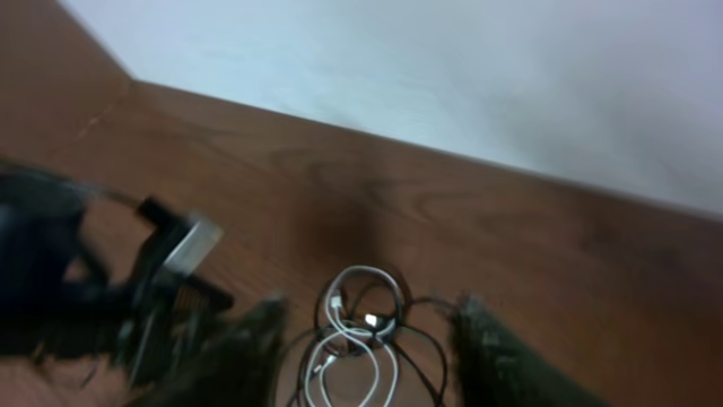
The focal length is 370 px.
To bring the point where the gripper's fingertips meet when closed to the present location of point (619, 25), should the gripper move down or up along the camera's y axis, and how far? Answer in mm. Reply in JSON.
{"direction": "up", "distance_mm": 202}

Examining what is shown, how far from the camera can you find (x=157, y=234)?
313 mm

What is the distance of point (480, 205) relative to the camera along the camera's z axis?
0.570 metres

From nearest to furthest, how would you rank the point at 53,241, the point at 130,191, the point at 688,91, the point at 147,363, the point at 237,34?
the point at 53,241
the point at 147,363
the point at 688,91
the point at 237,34
the point at 130,191

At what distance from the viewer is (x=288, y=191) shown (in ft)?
2.183

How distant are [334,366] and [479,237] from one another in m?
0.278

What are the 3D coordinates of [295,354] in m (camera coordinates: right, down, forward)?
(-0.090, 0.219, 0.524)

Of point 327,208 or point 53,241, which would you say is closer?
point 53,241

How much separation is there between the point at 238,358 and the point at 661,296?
0.564 meters

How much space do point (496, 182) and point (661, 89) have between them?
0.241 metres

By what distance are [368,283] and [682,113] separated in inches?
16.94

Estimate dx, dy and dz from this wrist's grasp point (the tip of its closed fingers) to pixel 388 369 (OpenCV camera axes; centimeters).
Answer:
(4.0, 18.9, 39.4)

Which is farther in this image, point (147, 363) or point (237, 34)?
point (237, 34)

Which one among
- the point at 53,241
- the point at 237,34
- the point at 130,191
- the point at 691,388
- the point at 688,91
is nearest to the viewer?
the point at 53,241

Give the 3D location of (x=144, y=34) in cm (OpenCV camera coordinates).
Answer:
(-41.8, -32.6, 70.9)

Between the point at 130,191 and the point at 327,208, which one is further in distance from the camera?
the point at 130,191

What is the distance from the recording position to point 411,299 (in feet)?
1.723

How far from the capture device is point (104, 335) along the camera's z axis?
264mm

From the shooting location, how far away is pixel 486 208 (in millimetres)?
565

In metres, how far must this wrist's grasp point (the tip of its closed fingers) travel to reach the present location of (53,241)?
0.228

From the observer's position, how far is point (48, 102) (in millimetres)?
803

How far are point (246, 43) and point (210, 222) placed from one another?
1.046 ft

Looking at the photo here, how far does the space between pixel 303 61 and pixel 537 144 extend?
37.6 cm

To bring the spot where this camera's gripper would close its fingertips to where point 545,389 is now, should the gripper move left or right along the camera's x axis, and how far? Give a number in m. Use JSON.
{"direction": "right", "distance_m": 0.030}

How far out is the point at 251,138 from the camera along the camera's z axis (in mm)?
753

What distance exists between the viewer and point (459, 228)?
0.560m

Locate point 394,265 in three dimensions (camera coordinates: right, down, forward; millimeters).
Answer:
(55, 96, 555)
